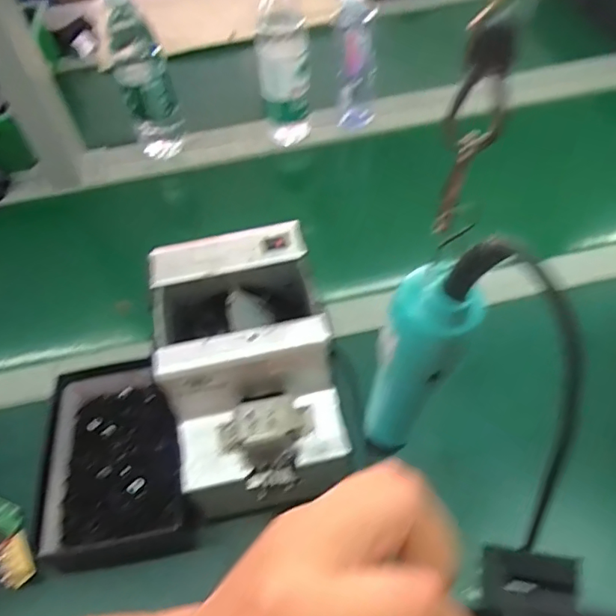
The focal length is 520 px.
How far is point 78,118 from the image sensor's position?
1.005m

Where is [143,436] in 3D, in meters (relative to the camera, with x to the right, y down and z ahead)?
(-0.152, 0.118, 0.475)

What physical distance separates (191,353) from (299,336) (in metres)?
0.077

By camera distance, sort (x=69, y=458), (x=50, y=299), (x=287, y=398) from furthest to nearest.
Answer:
(x=50, y=299) → (x=69, y=458) → (x=287, y=398)

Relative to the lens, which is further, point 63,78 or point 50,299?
point 50,299

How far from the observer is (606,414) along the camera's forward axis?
1.842 ft

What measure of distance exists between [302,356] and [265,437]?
2.45 inches

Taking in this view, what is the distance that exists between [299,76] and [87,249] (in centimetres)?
50.5

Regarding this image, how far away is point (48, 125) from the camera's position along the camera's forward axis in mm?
730

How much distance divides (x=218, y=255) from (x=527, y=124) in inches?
24.25

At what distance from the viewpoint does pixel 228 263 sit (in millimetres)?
413

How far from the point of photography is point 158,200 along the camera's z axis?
84.0cm

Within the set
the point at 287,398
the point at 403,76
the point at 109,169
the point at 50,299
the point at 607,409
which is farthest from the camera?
the point at 403,76

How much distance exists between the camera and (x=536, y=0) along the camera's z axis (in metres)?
1.129

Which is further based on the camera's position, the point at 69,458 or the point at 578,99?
the point at 578,99

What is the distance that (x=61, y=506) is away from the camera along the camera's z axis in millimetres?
424

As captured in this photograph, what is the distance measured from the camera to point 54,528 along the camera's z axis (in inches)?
16.23

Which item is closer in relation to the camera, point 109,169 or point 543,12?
point 109,169

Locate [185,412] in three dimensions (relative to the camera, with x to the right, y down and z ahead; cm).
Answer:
(-9.3, 8.0, 39.3)

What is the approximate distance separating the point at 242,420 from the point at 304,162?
1.757ft

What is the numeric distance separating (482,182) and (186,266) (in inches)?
23.93

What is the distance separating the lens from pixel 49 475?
16.85 inches

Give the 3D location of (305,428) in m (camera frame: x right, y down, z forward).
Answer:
(-0.002, 0.089, 0.386)
